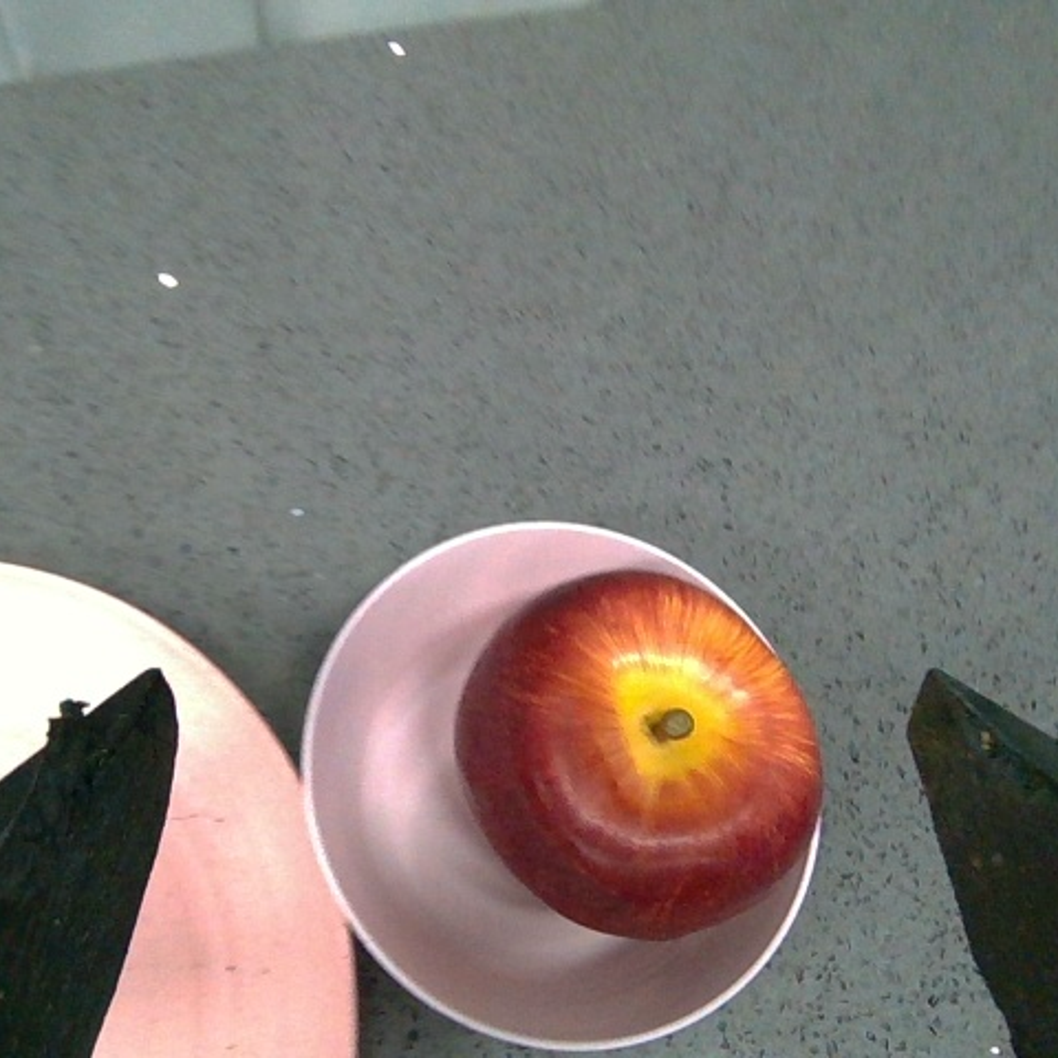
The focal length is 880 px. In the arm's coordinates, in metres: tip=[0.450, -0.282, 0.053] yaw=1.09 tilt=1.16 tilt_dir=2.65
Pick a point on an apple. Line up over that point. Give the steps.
Apple: pixel (638, 750)
Going straight down, the gripper lands at: (457, 948)
Gap right in the picture ~ 0.032 m
Gap up in the picture ~ 0.027 m
Picture right, in the arm's axes = (cos(yaw), sin(yaw)) = (cos(1.09), sin(1.09)) = (0.462, 0.887)
Picture up, in the arm's axes = (-sin(yaw), cos(yaw)) = (-0.887, 0.462)
Move = gap right * picture right + gap up * picture up = 0.032 * (0.462, 0.887) + 0.027 * (-0.887, 0.462) = (-0.009, 0.041) m
Goal = tip + move = (0.450, -0.282) + (-0.009, 0.041) = (0.441, -0.241) m
Distance to move = sqrt((-0.009)**2 + 0.041**2) = 0.042 m
Lined up already (within 0.02 m)? 0.042 >= 0.02, so no
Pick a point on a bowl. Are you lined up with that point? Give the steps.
Bowl: pixel (422, 887)
Going straight down, the gripper lands at: (457, 948)
Gap right in the picture ~ -0.009 m
Gap up in the picture ~ 0.015 m
Picture right, in the arm's axes = (cos(yaw), sin(yaw)) = (cos(1.09), sin(1.09)) = (0.462, 0.887)
Picture up, in the arm's axes = (-sin(yaw), cos(yaw)) = (-0.887, 0.462)
Move = gap right * picture right + gap up * picture up = -0.009 * (0.462, 0.887) + 0.015 * (-0.887, 0.462) = (-0.017, -0.001) m
Goal = tip + move = (0.450, -0.282) + (-0.017, -0.001) = (0.433, -0.283) m
Distance to move = sqrt((-0.017)**2 + (-0.001)**2) = 0.017 m
Lined up (within 0.02 m)? 0.017 < 0.02, so yes
